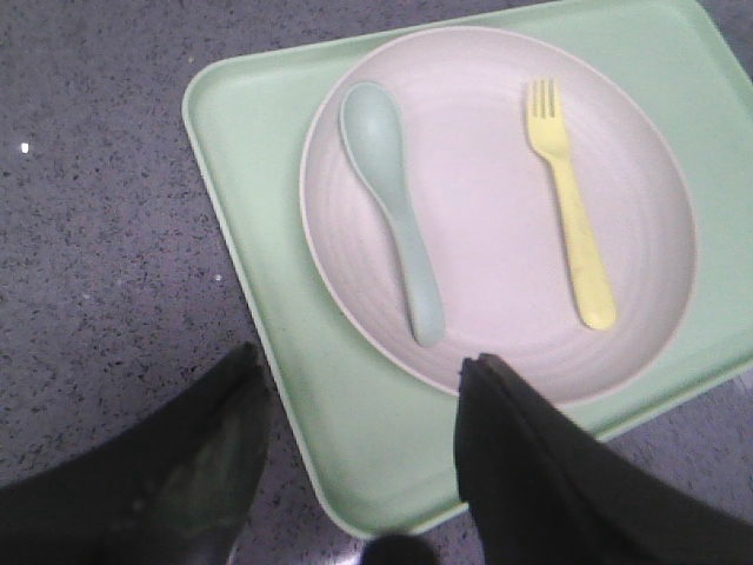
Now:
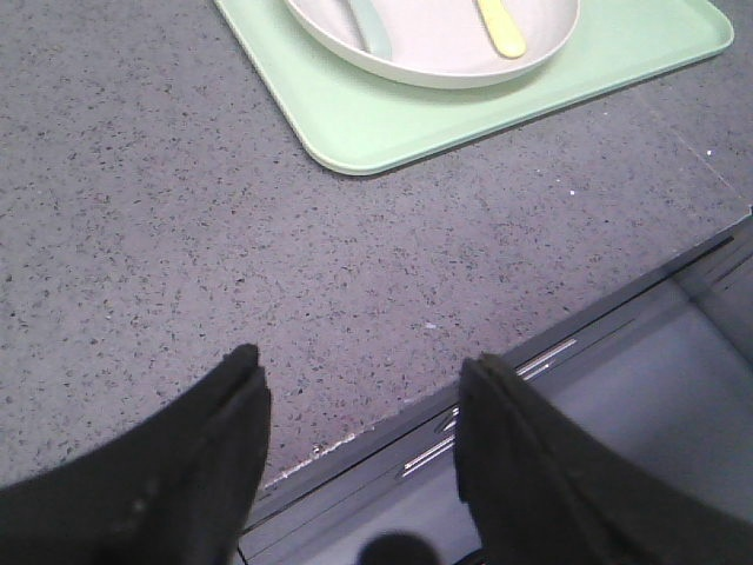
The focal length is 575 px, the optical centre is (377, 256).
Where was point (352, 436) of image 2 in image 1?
out of view
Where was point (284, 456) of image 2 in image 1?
out of view
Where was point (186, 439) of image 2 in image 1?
on the gripper
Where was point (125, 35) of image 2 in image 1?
[91, 275]
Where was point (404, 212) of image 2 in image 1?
out of view
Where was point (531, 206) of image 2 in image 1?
out of view
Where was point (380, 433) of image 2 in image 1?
out of view
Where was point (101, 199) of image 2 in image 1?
out of view
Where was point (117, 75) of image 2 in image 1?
[73, 351]
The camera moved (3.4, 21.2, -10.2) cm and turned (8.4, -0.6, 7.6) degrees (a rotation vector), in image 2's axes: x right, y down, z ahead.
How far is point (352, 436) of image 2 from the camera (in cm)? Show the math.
Match in image 1: out of view, so can't triangulate
Depth by eye ≈ 26.8 cm
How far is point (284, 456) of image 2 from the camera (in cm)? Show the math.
Match in image 1: out of view, so can't triangulate
Depth by eye ≈ 25.9 cm
